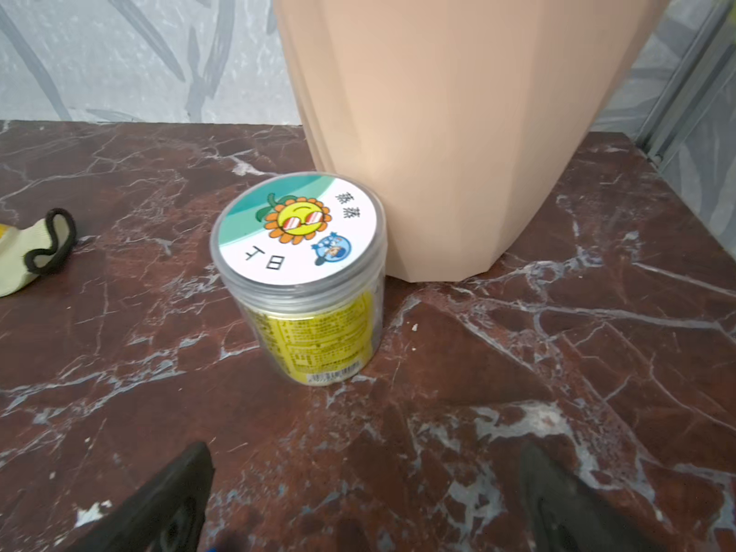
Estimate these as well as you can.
estimated depth of the spot at <19, 253> (cm) = 25
farthest of the lidded jar at <304, 288> and the spot at <26, 240> = spot at <26, 240>
the peach flower pot at <457, 144>/the spot at <488, 39> closer to camera = spot at <488, 39>
distance camera to the spot at <216, 162> (cm) = 35
the spot at <586, 220> camera range (cm) = 28
direct distance the peach flower pot at <457, 144>–the lidded jar at <304, 288> (cm) = 9
